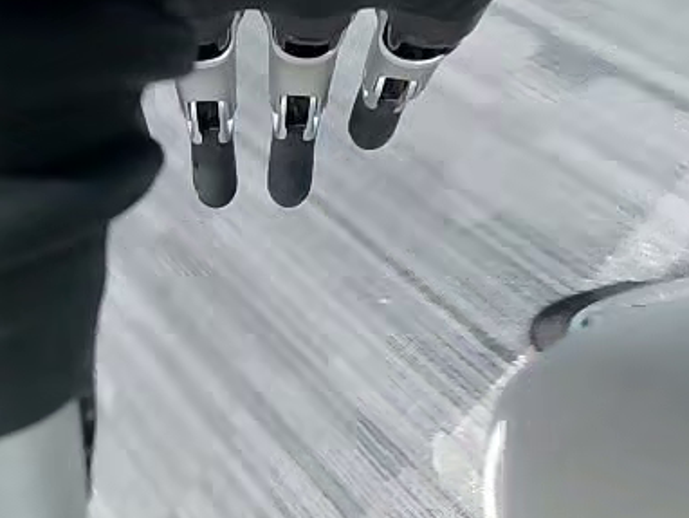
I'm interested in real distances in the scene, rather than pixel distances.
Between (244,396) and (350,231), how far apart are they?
225mm

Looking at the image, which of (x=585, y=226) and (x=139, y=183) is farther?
(x=585, y=226)

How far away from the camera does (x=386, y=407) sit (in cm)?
57.6

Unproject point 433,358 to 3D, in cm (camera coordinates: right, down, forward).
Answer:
(8.4, 9.5, 56.4)

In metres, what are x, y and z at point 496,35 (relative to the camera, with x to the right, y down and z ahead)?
(0.153, -0.229, 0.567)

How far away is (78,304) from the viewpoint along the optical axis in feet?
0.20

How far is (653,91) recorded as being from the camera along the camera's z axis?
0.52 meters

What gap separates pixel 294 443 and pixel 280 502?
6.5 centimetres

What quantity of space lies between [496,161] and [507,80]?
8.3 cm

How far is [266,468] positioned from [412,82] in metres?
0.55

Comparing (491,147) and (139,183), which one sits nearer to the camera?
(139,183)

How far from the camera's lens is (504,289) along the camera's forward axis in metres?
0.55

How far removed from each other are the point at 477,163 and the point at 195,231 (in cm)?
34.0

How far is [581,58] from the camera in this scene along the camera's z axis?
0.54 meters

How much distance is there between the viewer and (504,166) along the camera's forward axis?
0.56 metres

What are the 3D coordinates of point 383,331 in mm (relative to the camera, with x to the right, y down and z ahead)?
(37, 73, 582)

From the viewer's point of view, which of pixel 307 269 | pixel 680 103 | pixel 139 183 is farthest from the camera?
pixel 307 269

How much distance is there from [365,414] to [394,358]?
0.07 meters

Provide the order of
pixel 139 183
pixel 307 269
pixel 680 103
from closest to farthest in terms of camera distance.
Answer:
1. pixel 139 183
2. pixel 680 103
3. pixel 307 269

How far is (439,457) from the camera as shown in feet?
1.83

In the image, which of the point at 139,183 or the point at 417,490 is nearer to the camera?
the point at 139,183

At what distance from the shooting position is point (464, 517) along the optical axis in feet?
1.79

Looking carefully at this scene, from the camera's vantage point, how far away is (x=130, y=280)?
27.57 inches
